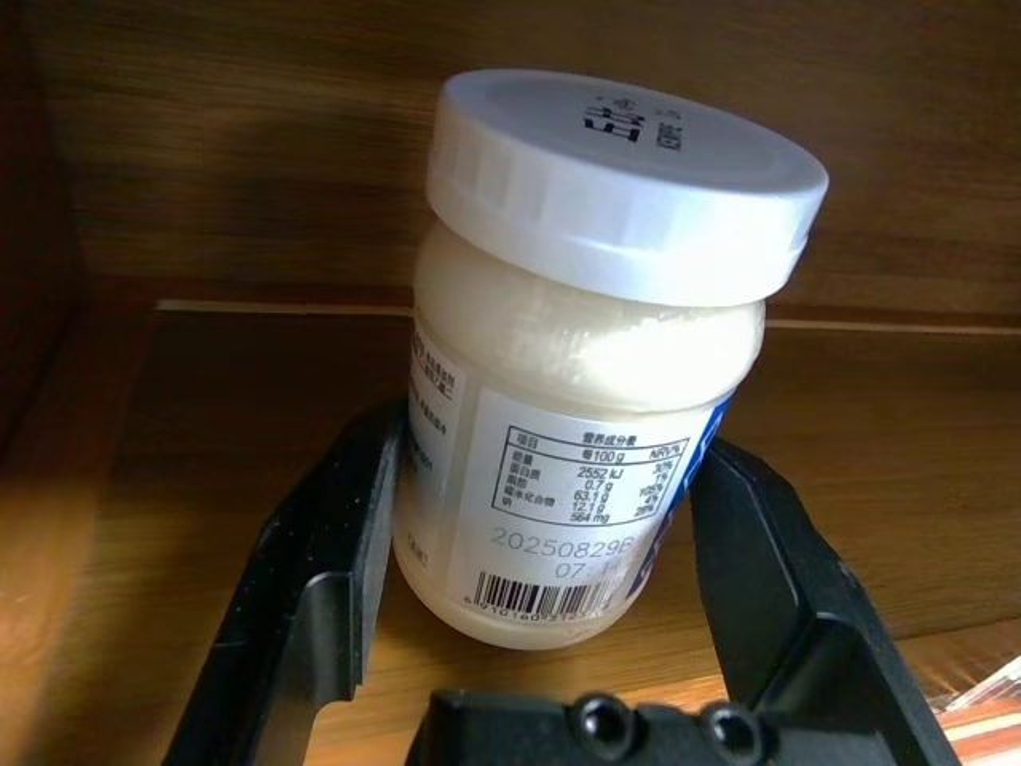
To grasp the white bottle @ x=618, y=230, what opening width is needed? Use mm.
45 mm

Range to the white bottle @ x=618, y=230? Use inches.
2.7 in

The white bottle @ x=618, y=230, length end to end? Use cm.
9.4 cm

